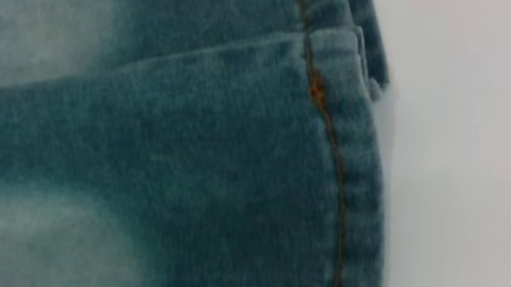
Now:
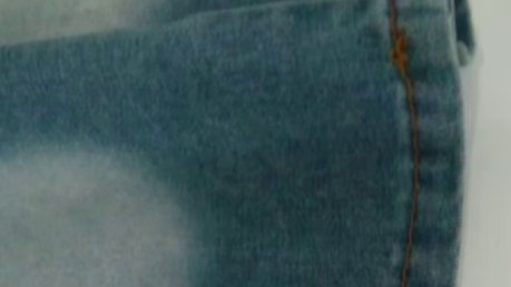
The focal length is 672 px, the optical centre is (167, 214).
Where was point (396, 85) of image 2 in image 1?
[317, 118]
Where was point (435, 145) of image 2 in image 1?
[356, 170]
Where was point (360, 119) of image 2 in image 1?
[289, 150]
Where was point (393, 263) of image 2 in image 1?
[326, 278]
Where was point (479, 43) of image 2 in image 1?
[392, 79]
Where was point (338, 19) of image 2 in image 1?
[265, 62]
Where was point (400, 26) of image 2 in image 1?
[315, 67]
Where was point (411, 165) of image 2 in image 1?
[336, 188]
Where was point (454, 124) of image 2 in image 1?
[371, 151]
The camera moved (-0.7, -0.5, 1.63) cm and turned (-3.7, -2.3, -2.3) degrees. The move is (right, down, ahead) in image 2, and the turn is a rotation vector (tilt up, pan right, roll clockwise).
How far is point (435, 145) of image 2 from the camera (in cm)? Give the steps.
Match in image 1: (356, 170)
Lens distortion: small
With the camera's turn undone = (356, 170) rotated by (3.7, 2.3, 2.3) degrees = (389, 134)
Parallax in x = 389 - 435 = -46 px
Pixels from centre = 389 - 167 = 222 px
Depth = (focal length * move right - pixels from centre * move ahead) / parallax = (672 * (-0.7) - 222 * 1.63) / (-46) = (-470.4 - 361.86) / (-46) = -832.26 / (-46) = 18.1 cm
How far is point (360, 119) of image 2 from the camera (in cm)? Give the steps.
Match in image 1: (289, 150)
Lens distortion: small
With the camera's turn undone = (289, 150) rotated by (3.7, 2.3, 2.3) degrees = (322, 111)
Parallax in x = 322 - 360 = -38 px
Pixels from centre = 322 - 167 = 155 px
Depth = (focal length * move right - pixels from centre * move ahead) / parallax = (672 * (-0.7) - 155 * 1.63) / (-38) = (-470.4 - 252.65) / (-38) = -723.05 / (-38) = 19.0 cm
